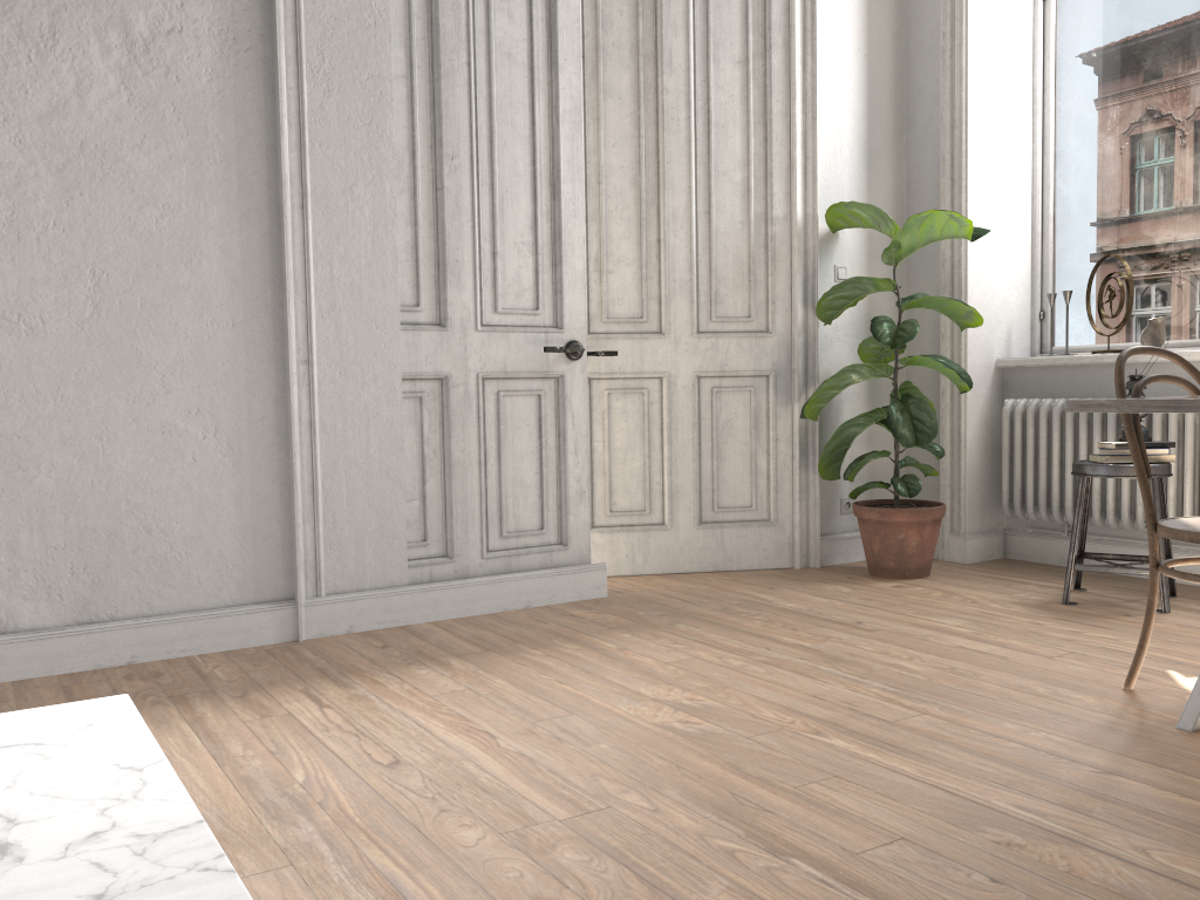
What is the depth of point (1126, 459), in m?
3.87
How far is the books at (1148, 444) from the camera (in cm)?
387.3
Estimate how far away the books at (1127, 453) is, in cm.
387.5
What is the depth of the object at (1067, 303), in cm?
464.6
